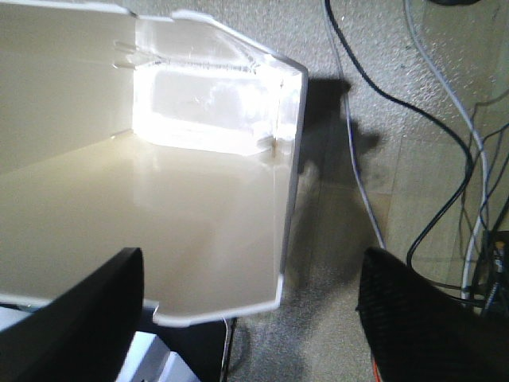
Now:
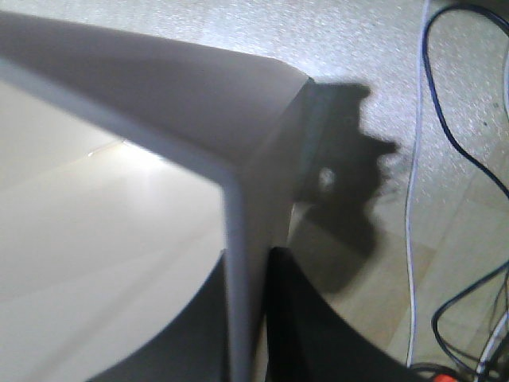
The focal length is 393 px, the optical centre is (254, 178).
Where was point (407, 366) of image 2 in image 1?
hidden
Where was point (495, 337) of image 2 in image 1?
[469, 262]
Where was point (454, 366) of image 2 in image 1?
hidden
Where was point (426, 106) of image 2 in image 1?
[346, 63]
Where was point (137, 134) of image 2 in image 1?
moved
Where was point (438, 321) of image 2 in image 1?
[412, 261]
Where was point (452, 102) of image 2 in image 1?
[368, 54]
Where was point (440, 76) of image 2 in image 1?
[351, 34]
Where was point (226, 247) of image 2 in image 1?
moved
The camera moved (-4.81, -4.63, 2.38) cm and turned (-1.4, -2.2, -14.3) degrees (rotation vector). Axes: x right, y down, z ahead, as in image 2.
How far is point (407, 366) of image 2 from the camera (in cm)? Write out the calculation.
Same point in image 1: hidden, so can't triangulate
Depth by eye ≈ 71.7 cm
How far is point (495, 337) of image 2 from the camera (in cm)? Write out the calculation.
Same point in image 1: (469, 262)
Lens distortion: small
With the camera's turn undone = (469, 262) rotated by (1.4, 2.2, 14.3) degrees = (460, 307)
Shift in x = 460 - 495 = -35 px
Pixels from centre = 460 - 254 = 206 px
Depth = (focal length * move right - pixels from centre * move ahead) / shift = (393 * (-4.81) - 206 * 2.38) / (-35) = (-1890.33 - 490.28) / (-35) = -2380.61 / (-35) = 68.0 cm
